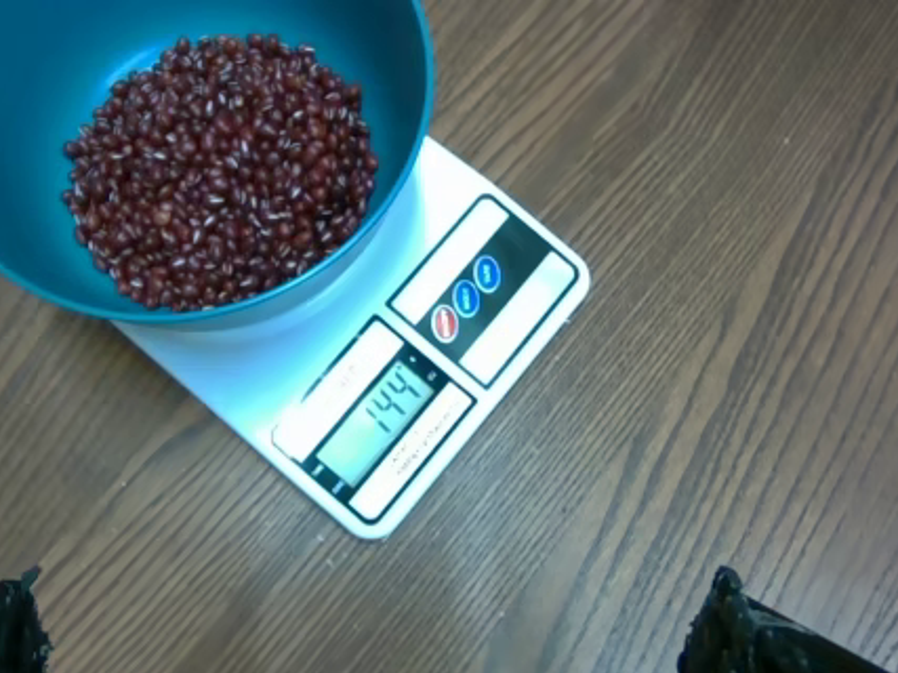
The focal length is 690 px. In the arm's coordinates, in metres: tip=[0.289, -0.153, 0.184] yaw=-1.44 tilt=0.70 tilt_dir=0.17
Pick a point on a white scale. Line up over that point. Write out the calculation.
White scale: at (512, 316)
Where the gripper would land: (386, 576)
Gap right in the image: about 0.051 m
Gap up in the image: about 0.107 m
Image right, in the arm's axes = (cos(yaw), sin(yaw)) = (cos(-1.44), sin(-1.44)) = (0.130, -0.991)
Image up, in the arm's axes = (-sin(yaw), cos(yaw)) = (0.991, 0.130)
Move = gap right * image right + gap up * image up = 0.051 * (0.130, -0.991) + 0.107 * (0.991, 0.130) = (0.113, -0.037) m
Target = tip + move = (0.289, -0.153) + (0.113, -0.037) = (0.402, -0.190) m
Distance to move = sqrt(0.113^2 + (-0.037)^2) = 0.119 m
Lined up already (within 0.02 m)? 0.119 >= 0.02, so no
